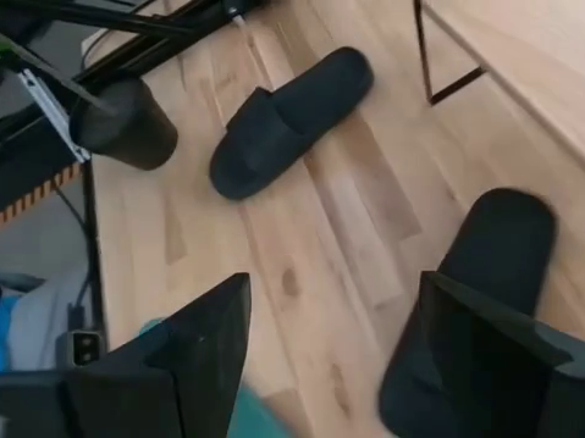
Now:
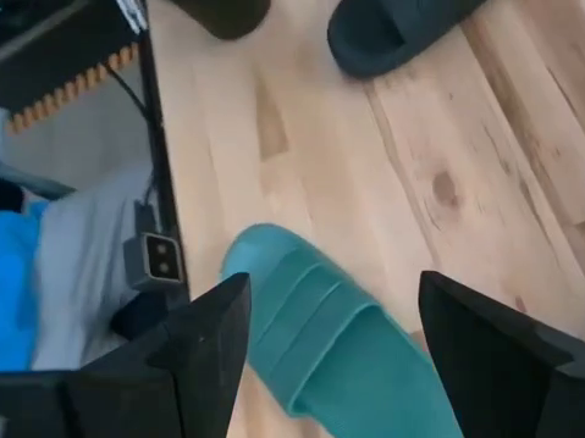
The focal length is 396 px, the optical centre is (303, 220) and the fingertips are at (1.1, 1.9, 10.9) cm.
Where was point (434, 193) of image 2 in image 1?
[282, 286]
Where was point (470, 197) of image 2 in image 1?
[306, 288]
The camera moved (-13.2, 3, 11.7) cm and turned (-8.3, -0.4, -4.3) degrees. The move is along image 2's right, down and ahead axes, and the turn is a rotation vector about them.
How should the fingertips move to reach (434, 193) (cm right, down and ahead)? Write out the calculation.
Same point in image 1: (282, 286)
Lens distortion: small
Corrected for the turn = (282, 286) rotated by (8.3, 0.4, 4.3) degrees = (282, 226)
Disparity in x = 282 − 434 = -152 px
Pixels from centre = 282 − 303 = -21 px
Depth = (focal length × move right − pixels from centre × move ahead) / disparity = (396 × (-13.2) − (-21) × 11.7) / (-152) = (-5227.2 − (-245.7)) / (-152) = -4981.5 / (-152) = 32.8 cm
Right of the camera = (x − centre x) × depth / focal length = (434 − 303) × 32.8 / 396 = 10.9 cm
Down from the camera = (y − centre y) × depth / focal length = (193 − 220) × 32.8 / 396 = -2.2 cm
From the fingertips = (right, down, depth) − fingertips = (10.9, -2.2, 32.8) − (1.1, 1.9, 10.9) = (9.8, -4.1, 21.9) cm
Between the fingers? no
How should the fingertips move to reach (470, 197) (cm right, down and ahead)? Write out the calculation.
Same point in image 1: (306, 288)
Lens distortion: small
Corrected for the turn = (306, 288) rotated by (8.3, 0.4, 4.3) degrees = (306, 230)
Disparity in x = 306 − 470 = -164 px
Pixels from centre = 306 − 303 = 3 px
Depth = (focal length × move right − pixels from centre × move ahead) / disparity = (396 × (-13.2) − 3 × 11.7) / (-164) = (-5227.2 − 35.1) / (-164) = -5262.3 / (-164) = 32.1 cm
Right of the camera = (x − centre x) × depth / focal length = (470 − 303) × 32.1 / 396 = 13.5 cm
Down from the camera = (y − centre y) × depth / focal length = (197 − 220) × 32.1 / 396 = -1.9 cm
From the fingertips = (right, down, depth) − fingertips = (13.5, -1.9, 32.1) − (1.1, 1.9, 10.9) = (12.4, -3.8, 21.2) cm
Between the fingers? no
